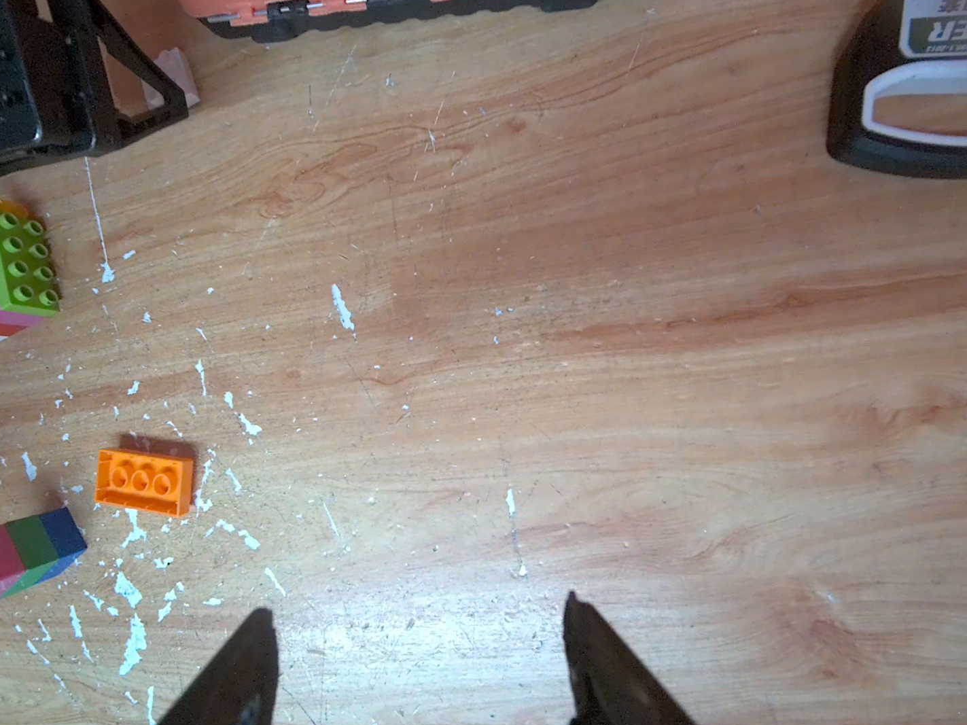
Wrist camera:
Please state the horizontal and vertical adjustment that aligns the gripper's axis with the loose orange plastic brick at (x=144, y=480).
17.9 cm to the left / 10.2 cm down
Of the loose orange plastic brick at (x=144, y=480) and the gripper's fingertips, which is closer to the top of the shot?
the loose orange plastic brick at (x=144, y=480)
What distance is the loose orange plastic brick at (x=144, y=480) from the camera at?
29.2 cm
